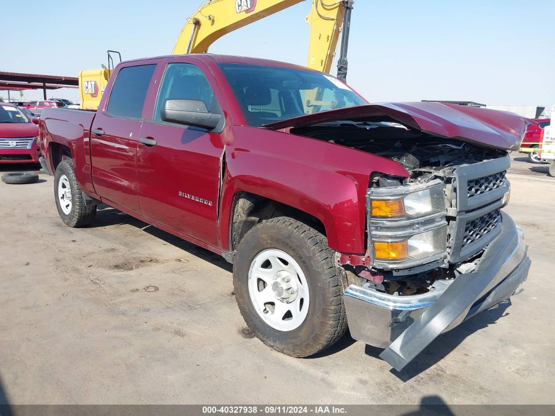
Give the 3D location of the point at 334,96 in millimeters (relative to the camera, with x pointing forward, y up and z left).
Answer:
(3971, 999, -514)

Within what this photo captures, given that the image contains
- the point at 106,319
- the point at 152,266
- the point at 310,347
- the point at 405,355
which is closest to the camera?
the point at 405,355

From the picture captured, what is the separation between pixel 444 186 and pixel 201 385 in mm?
1736

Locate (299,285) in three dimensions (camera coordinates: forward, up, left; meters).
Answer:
(2.67, -0.47, -0.13)

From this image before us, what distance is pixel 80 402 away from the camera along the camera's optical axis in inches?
92.5

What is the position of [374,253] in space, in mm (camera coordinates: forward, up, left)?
(2281, -232, -503)

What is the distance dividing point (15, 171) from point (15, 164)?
1.89ft

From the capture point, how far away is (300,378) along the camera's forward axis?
8.55 ft

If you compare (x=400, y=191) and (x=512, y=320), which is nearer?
(x=400, y=191)

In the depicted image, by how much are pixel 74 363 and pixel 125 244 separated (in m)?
2.37

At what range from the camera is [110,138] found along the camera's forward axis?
14.0ft

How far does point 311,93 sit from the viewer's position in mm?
3807

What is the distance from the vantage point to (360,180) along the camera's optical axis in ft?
7.54

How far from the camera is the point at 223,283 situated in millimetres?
3932

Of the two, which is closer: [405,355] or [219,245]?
[405,355]

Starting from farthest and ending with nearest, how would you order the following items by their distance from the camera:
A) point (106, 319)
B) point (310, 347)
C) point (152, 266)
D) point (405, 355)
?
point (152, 266), point (106, 319), point (310, 347), point (405, 355)

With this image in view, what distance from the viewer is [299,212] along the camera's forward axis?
2.84 metres

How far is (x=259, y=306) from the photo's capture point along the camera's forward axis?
2898 mm

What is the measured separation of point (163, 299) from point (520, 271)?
2.61 m

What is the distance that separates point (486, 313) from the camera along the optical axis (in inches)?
141

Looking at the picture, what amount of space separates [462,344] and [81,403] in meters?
2.44

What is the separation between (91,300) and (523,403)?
3.06 m

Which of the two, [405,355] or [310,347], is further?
[310,347]
